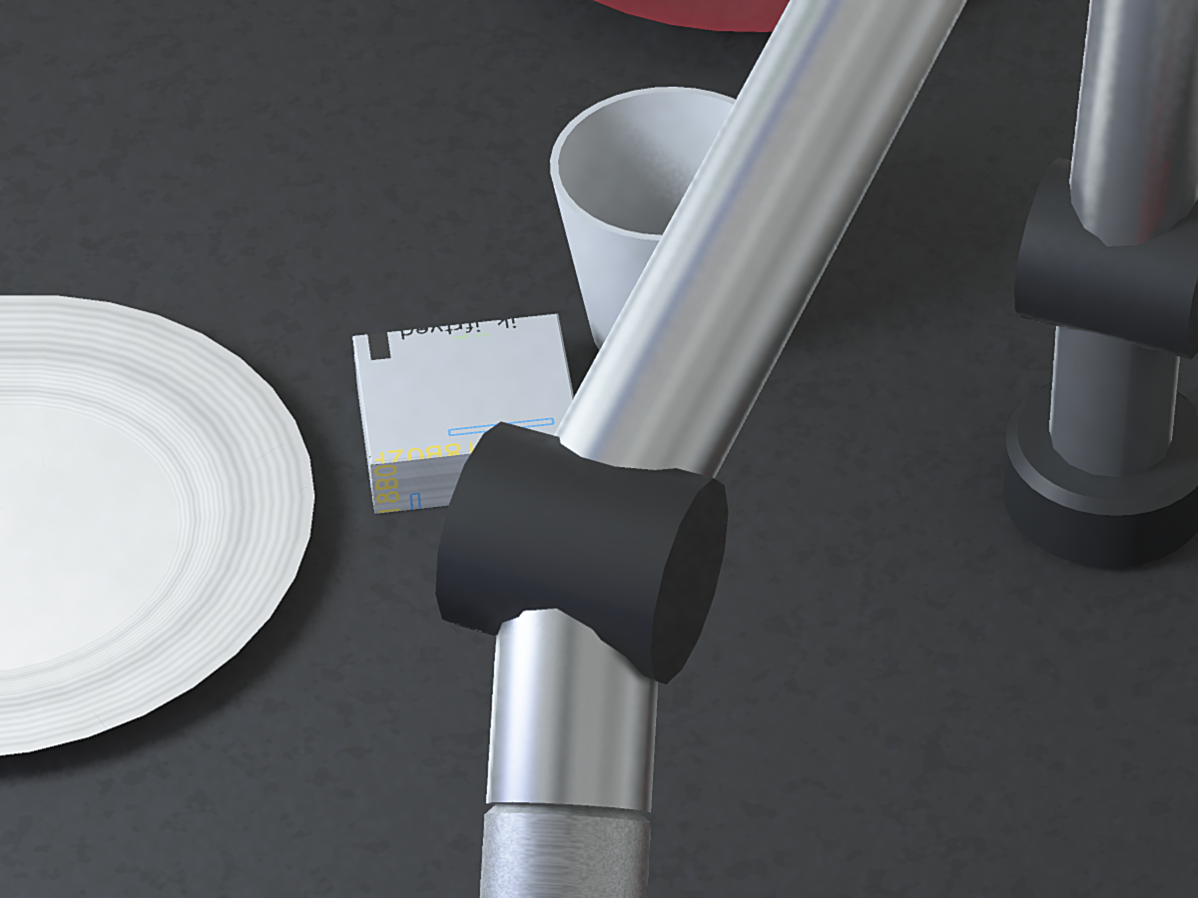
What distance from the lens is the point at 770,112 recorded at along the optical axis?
1.175 meters

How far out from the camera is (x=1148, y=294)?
57.40 inches

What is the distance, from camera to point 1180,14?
4.606ft

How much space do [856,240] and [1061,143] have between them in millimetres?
104

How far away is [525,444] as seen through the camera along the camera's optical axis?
3.755 feet

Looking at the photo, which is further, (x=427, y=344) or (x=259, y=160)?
(x=259, y=160)

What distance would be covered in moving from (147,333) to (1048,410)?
35.0cm

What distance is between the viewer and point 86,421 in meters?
1.612

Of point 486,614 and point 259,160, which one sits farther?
point 259,160

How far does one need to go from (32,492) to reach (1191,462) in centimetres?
43.2

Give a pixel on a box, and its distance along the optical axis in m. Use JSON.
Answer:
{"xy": [452, 399], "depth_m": 1.581}

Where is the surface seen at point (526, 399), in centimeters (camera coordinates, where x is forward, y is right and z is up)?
(158.0, -2.7, 1.9)

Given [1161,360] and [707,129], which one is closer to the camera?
[1161,360]

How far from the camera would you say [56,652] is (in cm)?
152.5

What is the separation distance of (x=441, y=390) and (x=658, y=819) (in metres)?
0.208

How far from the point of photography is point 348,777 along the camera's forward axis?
1.484 metres

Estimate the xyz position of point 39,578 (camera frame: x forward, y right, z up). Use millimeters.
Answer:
(1552, -206, -48)

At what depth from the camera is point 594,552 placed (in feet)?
3.685
